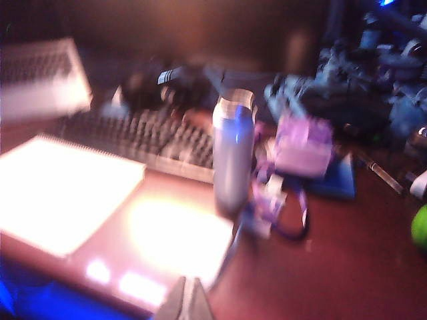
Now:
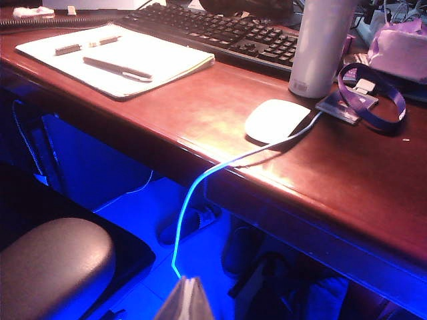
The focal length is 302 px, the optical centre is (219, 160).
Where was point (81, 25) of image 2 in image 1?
[9, 142]
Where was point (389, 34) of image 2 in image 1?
[285, 143]
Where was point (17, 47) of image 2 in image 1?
out of view
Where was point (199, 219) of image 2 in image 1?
hidden
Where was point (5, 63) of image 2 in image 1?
out of view
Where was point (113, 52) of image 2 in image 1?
[49, 184]
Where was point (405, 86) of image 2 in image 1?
[305, 178]
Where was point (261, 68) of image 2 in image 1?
[188, 175]
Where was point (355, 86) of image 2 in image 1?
[268, 182]
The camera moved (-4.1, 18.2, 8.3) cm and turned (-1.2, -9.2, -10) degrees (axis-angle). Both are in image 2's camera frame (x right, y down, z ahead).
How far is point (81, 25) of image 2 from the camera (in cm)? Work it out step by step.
Same point in image 1: (9, 142)
Lens distortion: small
With the camera's turn undone = (9, 142) rotated by (1.2, 9.2, 10) degrees = (80, 108)
Shift in y = 108 - 25 = 83 px
Pixels from centre = 108 - 160 = -52 px
Depth = (focal length · move down - pixels from centre · move ahead) / shift = (302 · 18.2 - (-52) · 8.3) / 83 = (5496.4 - (-431.6)) / 83 = 5928 / 83 = 71.4 cm
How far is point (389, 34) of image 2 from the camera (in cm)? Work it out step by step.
Same point in image 1: (285, 143)
Lens distortion: small
With the camera's turn undone = (285, 143) rotated by (1.2, 9.2, 10) degrees = (341, 152)
Shift in y = 152 - 34 = 118 px
Pixels from centre = 152 - 160 = -8 px
Depth = (focal length · move down - pixels from centre · move ahead) / shift = (302 · 18.2 - (-8) · 8.3) / 118 = (5496.4 - (-66.4)) / 118 = 5562.8 / 118 = 47.1 cm
